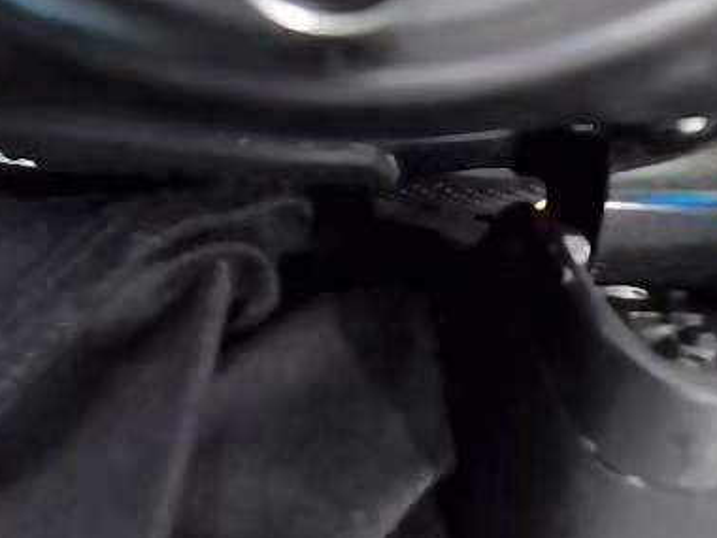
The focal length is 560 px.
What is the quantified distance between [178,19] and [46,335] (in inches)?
1.24

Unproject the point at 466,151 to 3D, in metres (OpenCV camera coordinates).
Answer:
(0.012, -0.013, 0.066)

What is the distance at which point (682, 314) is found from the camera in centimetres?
6.3

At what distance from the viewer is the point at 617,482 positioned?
52 mm

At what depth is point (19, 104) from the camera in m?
0.06

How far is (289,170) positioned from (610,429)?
0.141ft

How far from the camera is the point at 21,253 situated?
0.197 feet

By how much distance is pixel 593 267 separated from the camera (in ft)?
0.21

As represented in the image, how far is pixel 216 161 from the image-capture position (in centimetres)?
6.3

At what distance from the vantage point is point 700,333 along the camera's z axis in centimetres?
6.1

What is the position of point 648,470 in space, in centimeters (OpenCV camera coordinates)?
(2.7, 1.9, 5.1)

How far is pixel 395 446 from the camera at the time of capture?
0.213ft

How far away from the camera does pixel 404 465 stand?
6.3 centimetres

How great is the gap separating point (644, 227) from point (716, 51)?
18mm

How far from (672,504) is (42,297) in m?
0.07

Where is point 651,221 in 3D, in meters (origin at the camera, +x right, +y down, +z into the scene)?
(0.031, -0.005, 0.061)
